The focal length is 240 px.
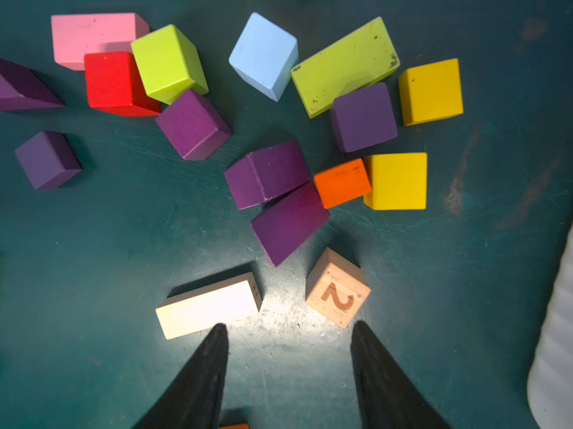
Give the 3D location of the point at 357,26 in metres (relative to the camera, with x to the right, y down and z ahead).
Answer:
(0.046, -0.115, 0.152)

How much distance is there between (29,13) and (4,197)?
13.4cm

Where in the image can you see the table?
(89, 297)

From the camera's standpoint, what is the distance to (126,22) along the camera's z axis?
150 mm

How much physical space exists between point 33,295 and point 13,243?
0.04 metres

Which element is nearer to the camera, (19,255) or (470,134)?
(470,134)

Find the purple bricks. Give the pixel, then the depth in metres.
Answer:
[288, 222], 0.152 metres

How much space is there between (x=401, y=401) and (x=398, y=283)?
0.12 m

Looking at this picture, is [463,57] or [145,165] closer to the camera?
[463,57]

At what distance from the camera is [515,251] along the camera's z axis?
0.547ft

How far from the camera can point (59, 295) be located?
20.3cm

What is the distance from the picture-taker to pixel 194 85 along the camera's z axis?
14.9cm

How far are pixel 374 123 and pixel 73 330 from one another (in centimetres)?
27.8

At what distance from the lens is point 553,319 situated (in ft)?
0.52

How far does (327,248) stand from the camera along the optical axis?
172 millimetres

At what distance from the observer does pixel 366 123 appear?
134 millimetres

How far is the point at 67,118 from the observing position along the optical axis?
18.0 centimetres

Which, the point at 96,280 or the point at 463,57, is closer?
the point at 463,57

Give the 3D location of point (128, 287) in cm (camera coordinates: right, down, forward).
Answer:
(-12.8, 5.5, 19.6)
